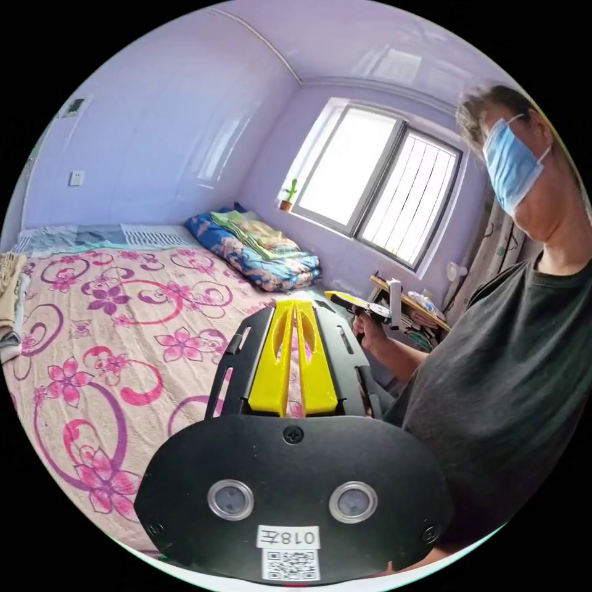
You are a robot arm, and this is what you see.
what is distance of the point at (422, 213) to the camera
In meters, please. 1.326 m or so.
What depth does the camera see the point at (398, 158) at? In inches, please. Approximately 48.8 in.
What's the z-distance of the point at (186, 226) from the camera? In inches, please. Looks like 61.2 in.
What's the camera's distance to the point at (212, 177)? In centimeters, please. Around 150.4 cm.
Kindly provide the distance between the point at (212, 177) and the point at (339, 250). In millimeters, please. The distance is about 1637 mm.
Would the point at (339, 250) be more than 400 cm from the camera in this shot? No
